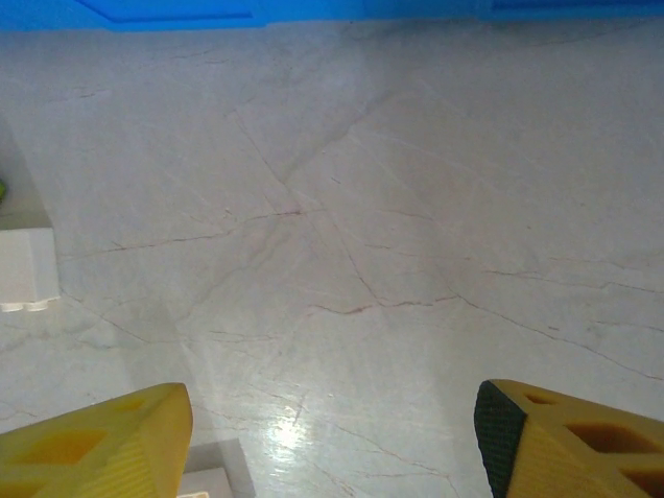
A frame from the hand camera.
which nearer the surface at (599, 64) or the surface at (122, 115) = surface at (599, 64)
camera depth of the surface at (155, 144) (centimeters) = 20.3
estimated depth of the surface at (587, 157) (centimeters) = 17.2
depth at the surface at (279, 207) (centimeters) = 19.5
